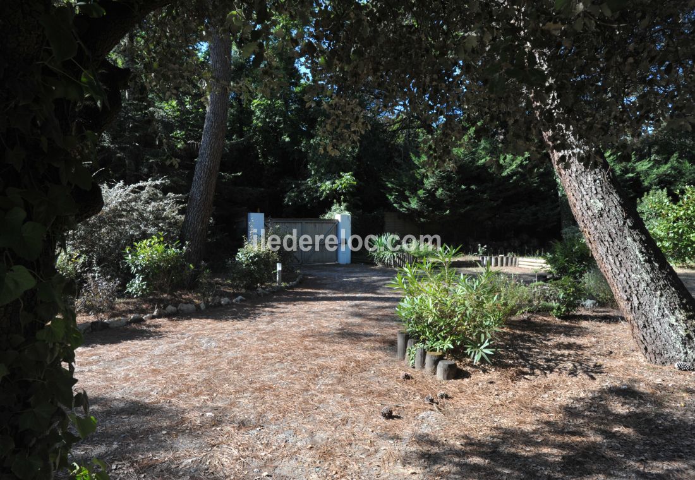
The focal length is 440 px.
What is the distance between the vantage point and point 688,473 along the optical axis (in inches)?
101

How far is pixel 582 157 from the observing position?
9.91ft

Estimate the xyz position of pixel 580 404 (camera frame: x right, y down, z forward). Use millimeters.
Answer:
(1872, 1320, 3520)

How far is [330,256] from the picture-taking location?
16.2 metres

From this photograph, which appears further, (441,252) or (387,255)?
(387,255)

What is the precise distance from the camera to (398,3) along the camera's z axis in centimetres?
318

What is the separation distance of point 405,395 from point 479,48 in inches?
108

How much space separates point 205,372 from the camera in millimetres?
4191

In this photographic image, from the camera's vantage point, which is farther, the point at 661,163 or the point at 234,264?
the point at 661,163

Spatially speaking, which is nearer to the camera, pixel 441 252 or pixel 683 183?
pixel 441 252

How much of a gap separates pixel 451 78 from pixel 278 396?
295 centimetres

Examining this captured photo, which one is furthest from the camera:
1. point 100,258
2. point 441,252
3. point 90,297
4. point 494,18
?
point 100,258

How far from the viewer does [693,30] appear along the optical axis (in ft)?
11.3

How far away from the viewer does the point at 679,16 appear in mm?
3668

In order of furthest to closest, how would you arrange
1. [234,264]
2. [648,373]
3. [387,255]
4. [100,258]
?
[387,255] → [234,264] → [100,258] → [648,373]

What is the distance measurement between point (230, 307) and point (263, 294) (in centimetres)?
136

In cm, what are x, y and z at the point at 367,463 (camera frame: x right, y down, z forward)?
(12, 135, 265)

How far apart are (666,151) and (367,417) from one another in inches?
898

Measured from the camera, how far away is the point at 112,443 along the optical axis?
2807 mm

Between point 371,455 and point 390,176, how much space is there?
16230 millimetres

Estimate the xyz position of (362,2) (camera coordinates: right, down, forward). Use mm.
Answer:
(125, -1991, 3684)

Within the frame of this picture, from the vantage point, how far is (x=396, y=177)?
18.3 metres

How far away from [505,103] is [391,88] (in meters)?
0.93
